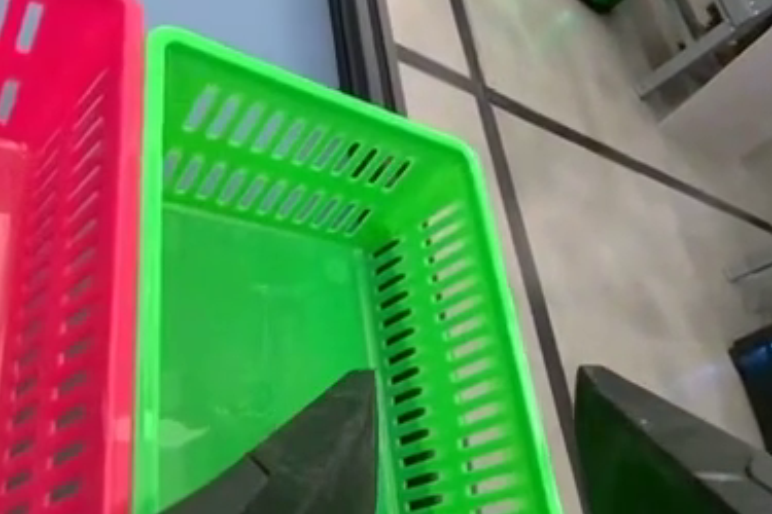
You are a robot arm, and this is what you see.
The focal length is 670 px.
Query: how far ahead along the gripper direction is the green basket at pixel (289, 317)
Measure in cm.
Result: 11cm.
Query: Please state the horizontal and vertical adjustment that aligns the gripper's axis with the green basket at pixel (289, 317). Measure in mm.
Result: 48mm to the left, then 28mm down.
